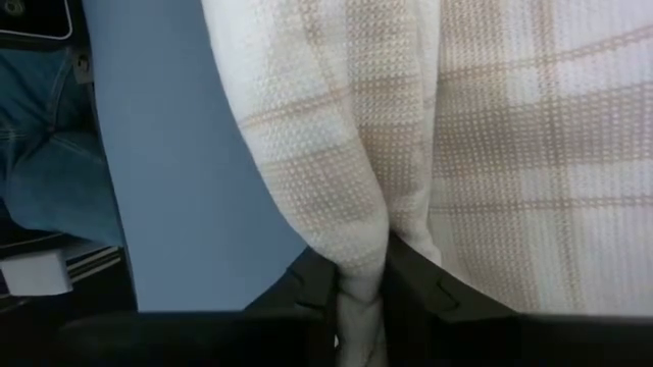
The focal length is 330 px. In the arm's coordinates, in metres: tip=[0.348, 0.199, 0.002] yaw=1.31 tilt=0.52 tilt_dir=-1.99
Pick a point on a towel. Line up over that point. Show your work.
Towel: at (359, 259)
Going straight down, the gripper lands at: (368, 233)
Gap right in the image ≈ 0.011 m, ignoring height (the point only appears left of the landing spot because of the viewpoint)
Gap up in the image ≈ 0.008 m, ignoring height (the point only appears below the landing spot because of the viewpoint)
Image right, in the arm's axes = (cos(yaw), sin(yaw)) = (cos(1.31), sin(1.31)) = (0.258, 0.966)
Image up, in the arm's axes = (-sin(yaw), cos(yaw)) = (-0.966, 0.258)
Move = gap right × image right + gap up × image up = 0.011 × (0.258, 0.966) + 0.008 × (-0.966, 0.258) = (-0.005, 0.013) m
Goal = tip + move = (0.348, 0.199) + (-0.005, 0.013) = (0.343, 0.212) m
Length of the move = √((-0.005)² + 0.013²) = 0.014 m
Lined up already (within 0.02 m)? 0.014 < 0.02, so yes
